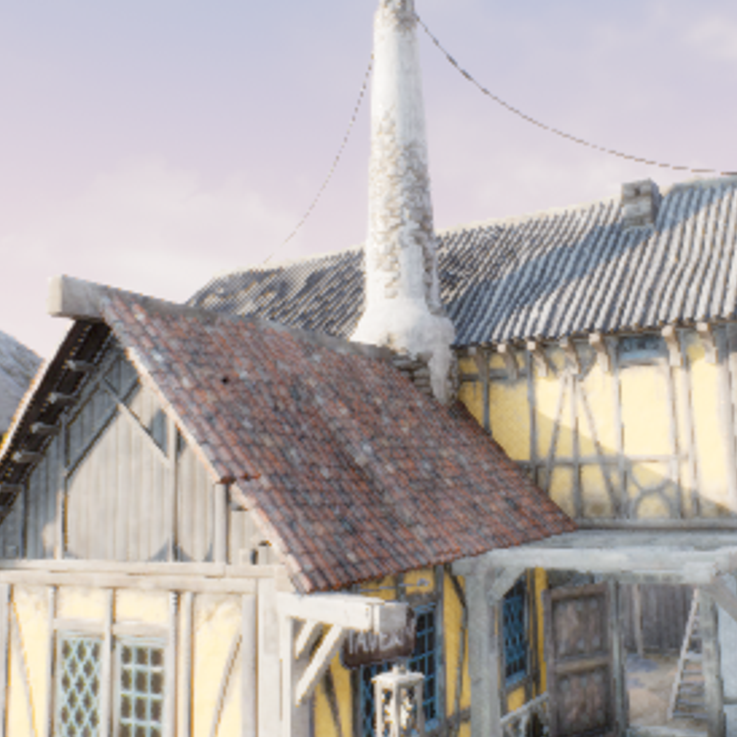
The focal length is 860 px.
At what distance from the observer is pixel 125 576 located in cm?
886

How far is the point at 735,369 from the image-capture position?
1172 centimetres

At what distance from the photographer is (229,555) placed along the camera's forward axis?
823 cm

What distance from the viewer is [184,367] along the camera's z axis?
29.3ft

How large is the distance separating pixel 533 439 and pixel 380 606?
283 inches

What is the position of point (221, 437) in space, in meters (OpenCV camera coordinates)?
(-1.34, 0.64, 8.34)

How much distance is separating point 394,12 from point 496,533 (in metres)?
9.09

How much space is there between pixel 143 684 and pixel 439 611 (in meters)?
3.28

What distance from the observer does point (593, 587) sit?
40.5 feet

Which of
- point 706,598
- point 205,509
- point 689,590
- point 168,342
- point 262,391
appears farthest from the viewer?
point 689,590

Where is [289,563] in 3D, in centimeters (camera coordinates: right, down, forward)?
(-64, 166, 755)

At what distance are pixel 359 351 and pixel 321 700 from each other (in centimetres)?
565

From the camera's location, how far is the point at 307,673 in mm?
7485

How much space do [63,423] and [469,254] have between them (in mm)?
8996

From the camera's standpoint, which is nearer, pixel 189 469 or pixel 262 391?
pixel 189 469

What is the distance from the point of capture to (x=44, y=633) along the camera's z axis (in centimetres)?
951

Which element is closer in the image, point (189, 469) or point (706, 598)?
point (189, 469)

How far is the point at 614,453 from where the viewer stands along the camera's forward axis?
1264 cm

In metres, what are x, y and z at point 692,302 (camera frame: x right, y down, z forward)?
(4.66, -0.94, 11.83)

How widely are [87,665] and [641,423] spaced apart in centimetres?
793

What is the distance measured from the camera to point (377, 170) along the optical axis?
1425 centimetres

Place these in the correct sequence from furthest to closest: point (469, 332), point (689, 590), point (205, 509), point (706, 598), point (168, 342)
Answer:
point (689, 590) → point (469, 332) → point (706, 598) → point (168, 342) → point (205, 509)

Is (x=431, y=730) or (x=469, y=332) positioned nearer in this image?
(x=431, y=730)
